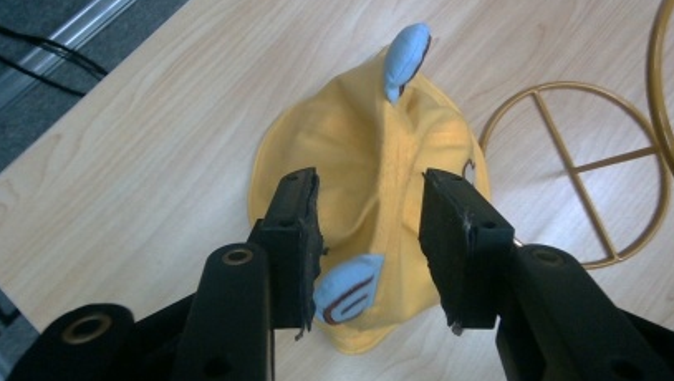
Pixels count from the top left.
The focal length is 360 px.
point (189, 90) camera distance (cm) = 31.7
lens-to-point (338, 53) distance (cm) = 31.9
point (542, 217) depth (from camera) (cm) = 29.7
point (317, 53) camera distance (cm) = 32.0
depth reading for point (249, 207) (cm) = 29.7
